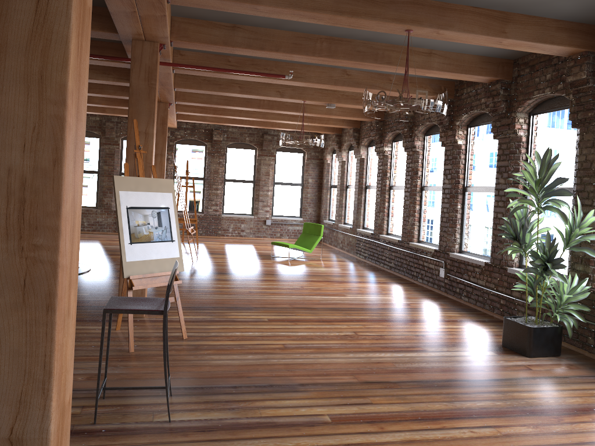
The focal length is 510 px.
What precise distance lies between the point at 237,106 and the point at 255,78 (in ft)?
9.34

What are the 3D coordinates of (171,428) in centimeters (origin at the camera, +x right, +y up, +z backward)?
(-79, -143, -321)

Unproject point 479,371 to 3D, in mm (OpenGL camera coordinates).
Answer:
(1623, -1545, -4600)

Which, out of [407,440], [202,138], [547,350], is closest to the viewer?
[407,440]

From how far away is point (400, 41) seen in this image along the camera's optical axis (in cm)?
620

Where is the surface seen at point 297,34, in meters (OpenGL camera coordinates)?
(0.00, 1.94, -6.07)

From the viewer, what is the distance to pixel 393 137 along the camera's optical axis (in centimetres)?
1085

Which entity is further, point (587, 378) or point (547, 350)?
point (547, 350)

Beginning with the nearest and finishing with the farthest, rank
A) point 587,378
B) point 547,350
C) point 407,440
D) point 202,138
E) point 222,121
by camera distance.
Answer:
point 407,440 → point 587,378 → point 547,350 → point 222,121 → point 202,138

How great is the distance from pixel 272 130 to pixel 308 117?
335 centimetres

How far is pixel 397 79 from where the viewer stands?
7.93m

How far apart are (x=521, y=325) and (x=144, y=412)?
3.74m

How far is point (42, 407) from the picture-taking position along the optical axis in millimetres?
1465

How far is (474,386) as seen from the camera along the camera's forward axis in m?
4.23

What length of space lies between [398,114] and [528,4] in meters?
1.55

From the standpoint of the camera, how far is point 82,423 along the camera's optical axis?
320cm

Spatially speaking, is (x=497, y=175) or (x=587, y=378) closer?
(x=587, y=378)

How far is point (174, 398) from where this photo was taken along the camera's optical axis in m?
3.66

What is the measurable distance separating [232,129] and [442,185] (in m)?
8.10

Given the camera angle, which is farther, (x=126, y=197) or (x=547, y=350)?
(x=547, y=350)

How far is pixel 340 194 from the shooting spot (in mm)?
13897

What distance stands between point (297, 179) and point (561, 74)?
34.1 feet

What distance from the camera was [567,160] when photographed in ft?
19.7
